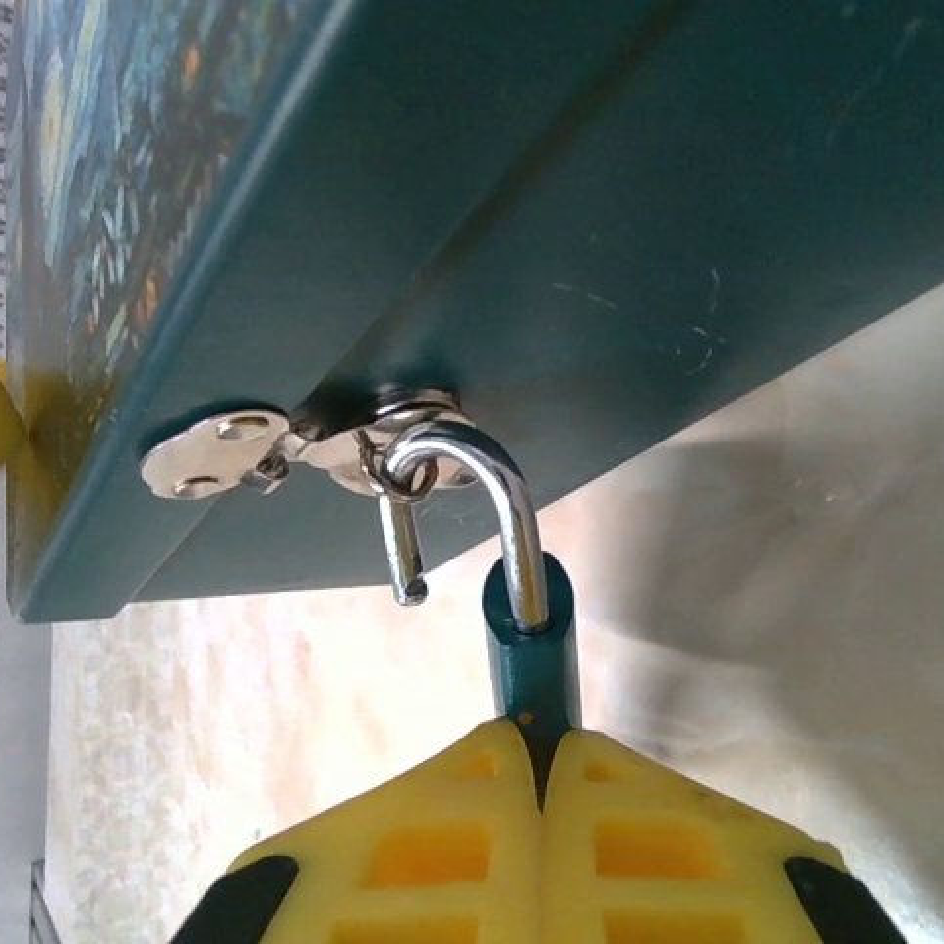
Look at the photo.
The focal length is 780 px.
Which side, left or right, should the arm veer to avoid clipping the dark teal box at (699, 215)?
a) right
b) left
b)
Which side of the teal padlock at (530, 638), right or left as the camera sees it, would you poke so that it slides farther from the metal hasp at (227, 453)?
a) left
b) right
a)
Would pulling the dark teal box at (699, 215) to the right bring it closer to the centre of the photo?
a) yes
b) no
b)
